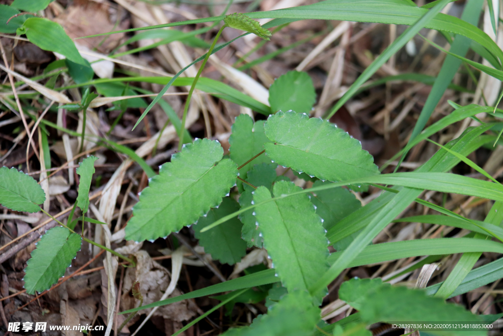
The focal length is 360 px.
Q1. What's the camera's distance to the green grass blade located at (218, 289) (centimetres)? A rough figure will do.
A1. 12

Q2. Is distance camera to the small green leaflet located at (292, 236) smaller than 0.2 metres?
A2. Yes.

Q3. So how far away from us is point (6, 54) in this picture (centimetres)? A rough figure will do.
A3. 15

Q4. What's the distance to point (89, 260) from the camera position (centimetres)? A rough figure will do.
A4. 14

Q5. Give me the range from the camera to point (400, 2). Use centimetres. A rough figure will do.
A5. 12

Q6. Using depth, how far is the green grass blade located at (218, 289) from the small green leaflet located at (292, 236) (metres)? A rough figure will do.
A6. 0.03

